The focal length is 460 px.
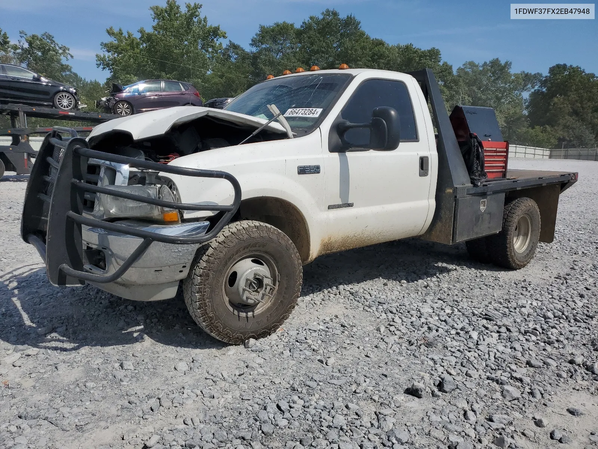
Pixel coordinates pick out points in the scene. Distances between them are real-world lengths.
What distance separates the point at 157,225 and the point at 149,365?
3.00ft

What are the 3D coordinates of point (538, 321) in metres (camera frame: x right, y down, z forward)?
(1.99, 0.81, 3.83)

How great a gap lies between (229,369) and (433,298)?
7.29 ft

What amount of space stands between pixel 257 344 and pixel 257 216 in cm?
103

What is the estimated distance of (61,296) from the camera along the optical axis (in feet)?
13.2

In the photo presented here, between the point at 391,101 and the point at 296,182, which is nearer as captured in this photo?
the point at 296,182

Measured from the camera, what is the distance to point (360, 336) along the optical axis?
348cm

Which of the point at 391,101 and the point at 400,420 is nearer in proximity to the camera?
the point at 400,420

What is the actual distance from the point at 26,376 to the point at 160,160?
1706 mm

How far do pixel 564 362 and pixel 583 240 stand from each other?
188 inches

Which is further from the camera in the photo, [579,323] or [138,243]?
[579,323]

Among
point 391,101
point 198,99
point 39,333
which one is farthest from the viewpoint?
point 198,99

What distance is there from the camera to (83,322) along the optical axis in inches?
140

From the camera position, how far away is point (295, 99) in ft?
13.2

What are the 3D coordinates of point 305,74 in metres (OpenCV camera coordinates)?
(0.06, -1.43, 4.38)

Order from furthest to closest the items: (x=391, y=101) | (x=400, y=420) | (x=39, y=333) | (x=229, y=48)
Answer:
(x=229, y=48) > (x=391, y=101) > (x=39, y=333) > (x=400, y=420)

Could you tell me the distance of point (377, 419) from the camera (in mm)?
2447

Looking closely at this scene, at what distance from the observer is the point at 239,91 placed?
51.5 meters

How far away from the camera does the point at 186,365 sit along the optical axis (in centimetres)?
297

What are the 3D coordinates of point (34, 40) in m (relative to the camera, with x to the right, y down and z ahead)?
(-34.38, -23.94, 59.72)

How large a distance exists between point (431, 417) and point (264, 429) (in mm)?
896

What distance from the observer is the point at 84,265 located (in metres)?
2.97

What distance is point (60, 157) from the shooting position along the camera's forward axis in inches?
125
